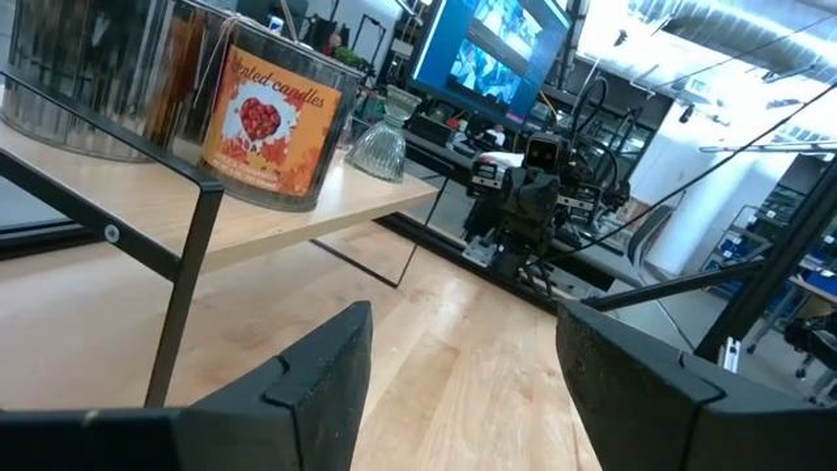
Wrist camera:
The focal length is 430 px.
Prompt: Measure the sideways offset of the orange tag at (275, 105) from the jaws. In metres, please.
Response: 0.090 m to the left

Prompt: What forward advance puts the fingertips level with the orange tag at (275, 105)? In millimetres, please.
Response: ~141 mm

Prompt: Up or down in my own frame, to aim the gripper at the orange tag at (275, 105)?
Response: up

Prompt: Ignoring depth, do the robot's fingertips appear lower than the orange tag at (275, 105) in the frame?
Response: yes

